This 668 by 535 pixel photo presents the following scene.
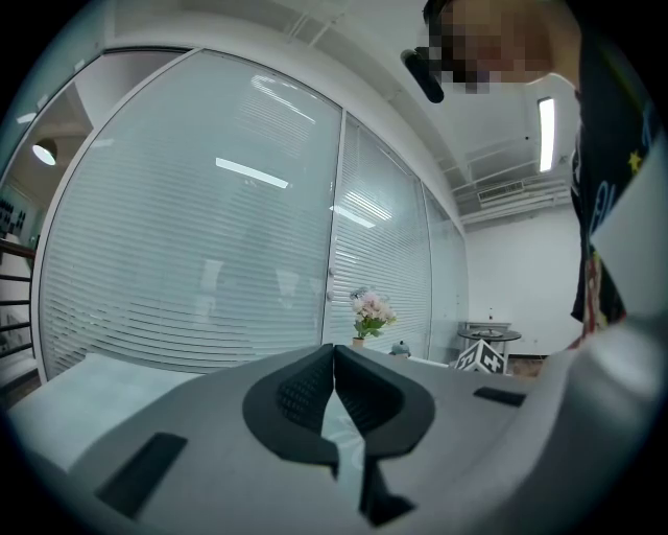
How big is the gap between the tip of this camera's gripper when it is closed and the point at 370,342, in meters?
0.719

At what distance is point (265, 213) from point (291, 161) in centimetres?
28.1

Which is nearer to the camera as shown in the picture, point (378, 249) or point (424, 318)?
point (378, 249)

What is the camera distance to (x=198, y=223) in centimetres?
37.9

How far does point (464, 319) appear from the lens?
2.105 m

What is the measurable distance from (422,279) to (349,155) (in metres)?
1.040

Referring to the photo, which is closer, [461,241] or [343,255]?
[343,255]

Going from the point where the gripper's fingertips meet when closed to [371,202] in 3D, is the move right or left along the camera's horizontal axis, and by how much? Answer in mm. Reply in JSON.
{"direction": "right", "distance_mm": 209}

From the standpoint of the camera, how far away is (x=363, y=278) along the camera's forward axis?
752 mm

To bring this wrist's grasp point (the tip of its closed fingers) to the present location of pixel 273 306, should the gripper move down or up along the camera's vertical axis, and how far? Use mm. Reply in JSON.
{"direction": "down", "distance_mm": 84}

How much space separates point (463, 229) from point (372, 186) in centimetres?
307.6

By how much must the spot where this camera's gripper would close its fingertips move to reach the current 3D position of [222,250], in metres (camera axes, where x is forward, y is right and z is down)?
(0.311, -0.346, -0.100)

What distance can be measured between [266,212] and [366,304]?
0.463m

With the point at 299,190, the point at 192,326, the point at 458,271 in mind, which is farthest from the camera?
the point at 458,271

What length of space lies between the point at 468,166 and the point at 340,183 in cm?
279.8

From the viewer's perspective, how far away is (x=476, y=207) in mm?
2478

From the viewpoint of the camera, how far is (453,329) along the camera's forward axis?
1653 millimetres

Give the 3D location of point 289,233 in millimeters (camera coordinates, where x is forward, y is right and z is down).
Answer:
(558, -162, -118)

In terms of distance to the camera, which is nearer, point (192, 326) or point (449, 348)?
point (192, 326)

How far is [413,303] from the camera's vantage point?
103.9 cm

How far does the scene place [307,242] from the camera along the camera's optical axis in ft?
1.959

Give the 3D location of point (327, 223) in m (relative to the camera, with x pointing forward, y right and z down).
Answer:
(0.661, -0.029, -0.183)

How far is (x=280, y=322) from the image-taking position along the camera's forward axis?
0.504m

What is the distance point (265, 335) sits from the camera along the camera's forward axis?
46.9 cm

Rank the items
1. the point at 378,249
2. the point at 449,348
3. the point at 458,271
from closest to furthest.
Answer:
the point at 378,249
the point at 449,348
the point at 458,271

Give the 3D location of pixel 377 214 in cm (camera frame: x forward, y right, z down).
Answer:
(89.1, 25.6, -30.2)
